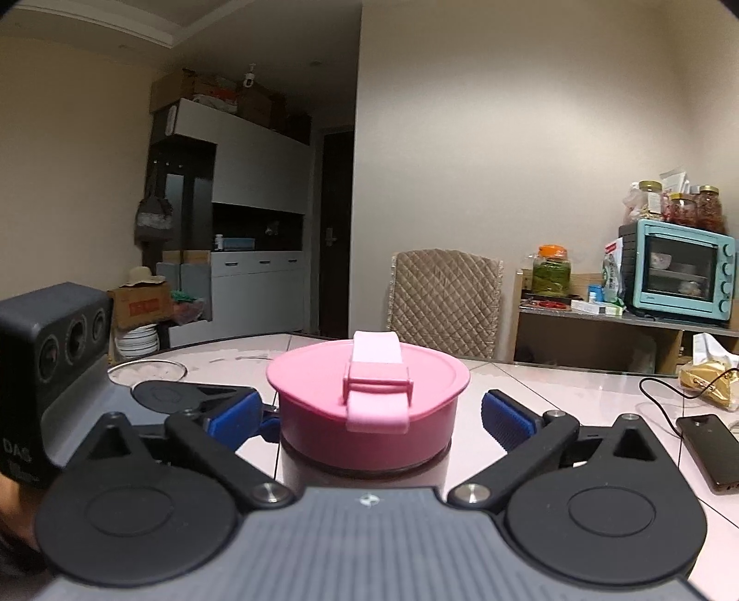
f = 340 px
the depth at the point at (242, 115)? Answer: The camera is 2.016 meters from the point at (242, 115).
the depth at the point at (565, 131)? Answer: The camera is 1.025 meters from the point at (565, 131).
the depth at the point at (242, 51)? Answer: The camera is 1.640 meters from the point at (242, 51).
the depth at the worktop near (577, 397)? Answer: The camera is 0.430 meters from the worktop near (577, 397).
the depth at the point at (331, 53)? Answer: The camera is 1.739 meters from the point at (331, 53).
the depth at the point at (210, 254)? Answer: The camera is 2.057 meters from the point at (210, 254).
